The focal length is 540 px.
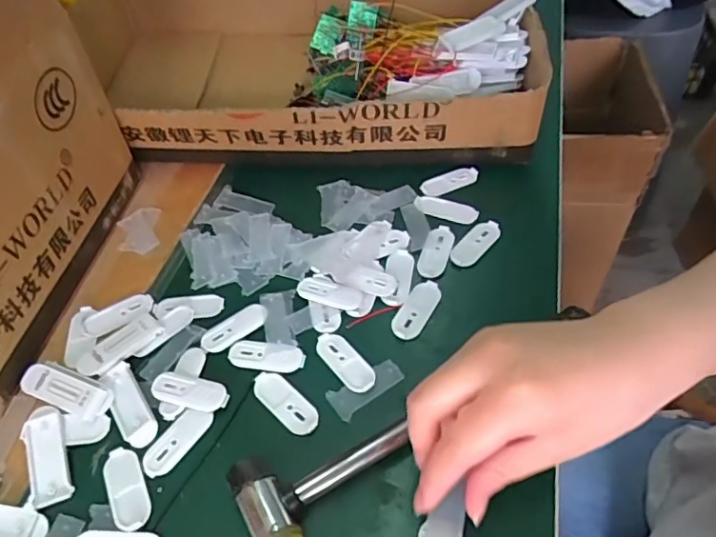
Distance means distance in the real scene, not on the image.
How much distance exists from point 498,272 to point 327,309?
0.20 meters

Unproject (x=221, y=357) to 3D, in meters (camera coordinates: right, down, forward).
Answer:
(-0.090, 0.059, 0.351)

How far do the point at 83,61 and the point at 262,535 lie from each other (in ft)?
1.10

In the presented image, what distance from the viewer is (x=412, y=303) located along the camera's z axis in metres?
0.37

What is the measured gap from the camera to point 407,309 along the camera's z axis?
1.215 ft

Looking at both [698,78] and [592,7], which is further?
[698,78]

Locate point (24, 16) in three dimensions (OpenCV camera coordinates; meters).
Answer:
(-0.202, -0.153, 0.317)

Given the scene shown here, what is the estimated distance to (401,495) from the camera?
294 mm

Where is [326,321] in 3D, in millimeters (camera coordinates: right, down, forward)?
(-22, 36, 367)

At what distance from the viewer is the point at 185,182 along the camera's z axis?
1.546 feet

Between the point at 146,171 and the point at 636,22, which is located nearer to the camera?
the point at 146,171

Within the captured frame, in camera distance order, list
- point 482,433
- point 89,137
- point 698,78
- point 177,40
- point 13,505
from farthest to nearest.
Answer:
1. point 698,78
2. point 177,40
3. point 89,137
4. point 13,505
5. point 482,433

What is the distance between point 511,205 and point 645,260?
1.02 m

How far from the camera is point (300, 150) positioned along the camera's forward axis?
1.495 ft

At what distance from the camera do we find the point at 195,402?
0.33 meters

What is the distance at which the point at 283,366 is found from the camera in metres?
0.35

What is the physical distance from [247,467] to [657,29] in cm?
121.5

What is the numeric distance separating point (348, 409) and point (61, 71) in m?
0.29

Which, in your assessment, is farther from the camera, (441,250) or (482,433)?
(441,250)

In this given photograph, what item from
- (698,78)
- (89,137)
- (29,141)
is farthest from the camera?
(698,78)

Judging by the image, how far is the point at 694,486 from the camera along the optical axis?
434 mm

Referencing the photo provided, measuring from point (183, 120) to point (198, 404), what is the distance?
0.23 meters

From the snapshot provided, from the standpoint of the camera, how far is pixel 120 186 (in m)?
0.44
